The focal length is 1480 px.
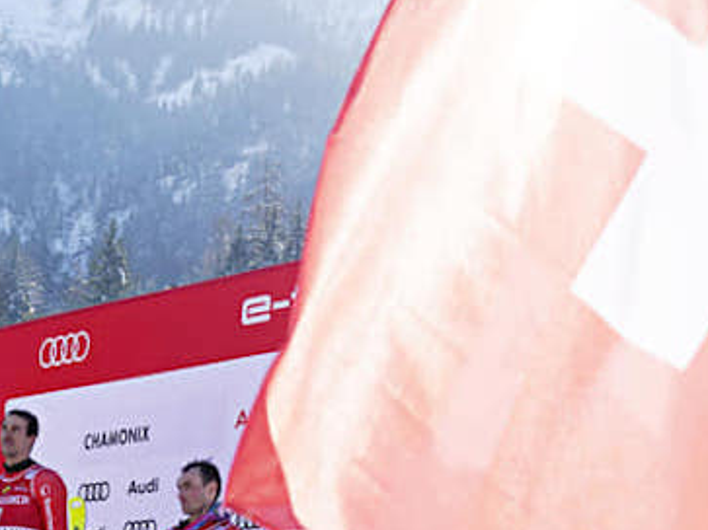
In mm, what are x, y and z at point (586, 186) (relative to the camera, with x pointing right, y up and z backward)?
(468, 158, -3034)

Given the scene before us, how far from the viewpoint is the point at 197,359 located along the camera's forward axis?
10131 mm

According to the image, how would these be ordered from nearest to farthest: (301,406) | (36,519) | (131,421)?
1. (301,406)
2. (36,519)
3. (131,421)

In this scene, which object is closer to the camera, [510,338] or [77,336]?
[510,338]

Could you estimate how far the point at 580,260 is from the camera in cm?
299

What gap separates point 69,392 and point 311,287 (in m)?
8.46

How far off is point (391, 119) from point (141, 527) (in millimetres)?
7610

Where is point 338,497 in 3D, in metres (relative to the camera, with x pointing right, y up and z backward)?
(-0.03, -0.42, -2.67)

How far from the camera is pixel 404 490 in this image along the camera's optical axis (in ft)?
8.97

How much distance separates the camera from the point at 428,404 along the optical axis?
283 cm

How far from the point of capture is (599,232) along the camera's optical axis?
3012 mm

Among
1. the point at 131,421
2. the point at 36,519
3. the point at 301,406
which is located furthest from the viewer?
the point at 131,421

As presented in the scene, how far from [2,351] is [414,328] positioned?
9415 mm

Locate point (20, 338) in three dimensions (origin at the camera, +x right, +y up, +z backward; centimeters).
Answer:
(-266, -58, -1163)

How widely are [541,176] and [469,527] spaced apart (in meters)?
0.75

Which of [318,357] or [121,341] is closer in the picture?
[318,357]

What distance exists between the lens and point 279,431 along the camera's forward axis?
2691 millimetres

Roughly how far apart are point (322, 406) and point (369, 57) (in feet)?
2.68

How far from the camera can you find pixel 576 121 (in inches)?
122

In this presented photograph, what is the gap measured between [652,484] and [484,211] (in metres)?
0.64

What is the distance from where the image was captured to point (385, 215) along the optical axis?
2.99m

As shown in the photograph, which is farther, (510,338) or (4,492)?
(4,492)

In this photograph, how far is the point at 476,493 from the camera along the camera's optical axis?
9.07ft
